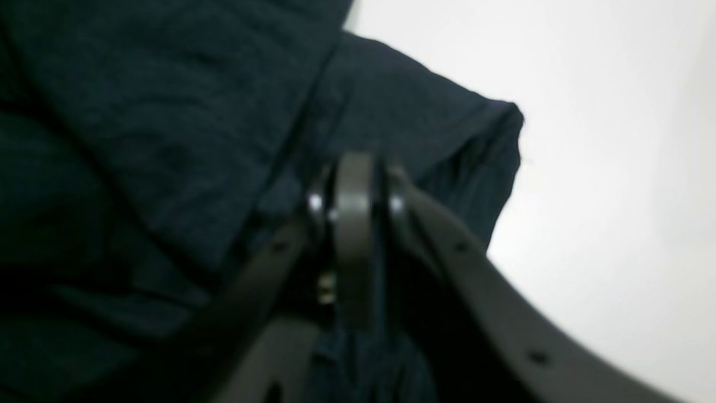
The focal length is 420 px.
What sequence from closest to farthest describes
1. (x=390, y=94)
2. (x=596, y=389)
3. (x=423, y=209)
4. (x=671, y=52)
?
(x=596, y=389) < (x=423, y=209) < (x=390, y=94) < (x=671, y=52)

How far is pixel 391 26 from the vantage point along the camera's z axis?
0.172m

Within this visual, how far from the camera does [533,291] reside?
194mm

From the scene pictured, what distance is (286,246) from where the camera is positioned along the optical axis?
0.087 metres

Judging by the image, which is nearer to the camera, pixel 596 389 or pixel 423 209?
pixel 596 389

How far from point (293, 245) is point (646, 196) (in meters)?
0.209

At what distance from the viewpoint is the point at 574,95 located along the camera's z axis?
0.200 metres

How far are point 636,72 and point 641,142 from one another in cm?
3.6

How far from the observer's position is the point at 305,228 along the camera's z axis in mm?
93

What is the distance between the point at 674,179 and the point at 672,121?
0.032 metres

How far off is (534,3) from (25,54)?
0.198m

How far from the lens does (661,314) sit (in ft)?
0.717

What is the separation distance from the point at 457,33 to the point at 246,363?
0.167 metres

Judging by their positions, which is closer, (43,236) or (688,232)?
(43,236)

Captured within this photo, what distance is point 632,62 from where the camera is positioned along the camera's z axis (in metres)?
0.210

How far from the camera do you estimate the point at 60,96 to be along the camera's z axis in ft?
0.422

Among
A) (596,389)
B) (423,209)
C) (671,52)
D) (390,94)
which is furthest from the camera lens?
(671,52)

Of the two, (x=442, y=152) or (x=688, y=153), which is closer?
(x=442, y=152)

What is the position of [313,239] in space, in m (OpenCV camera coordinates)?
(-0.010, 0.009, 0.094)

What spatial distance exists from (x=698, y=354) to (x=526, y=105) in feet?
0.592

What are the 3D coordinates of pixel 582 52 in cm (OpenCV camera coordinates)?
(10.9, -7.2, 20.1)

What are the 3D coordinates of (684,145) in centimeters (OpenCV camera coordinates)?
(17.9, -3.1, 22.2)

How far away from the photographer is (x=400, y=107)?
0.160 meters
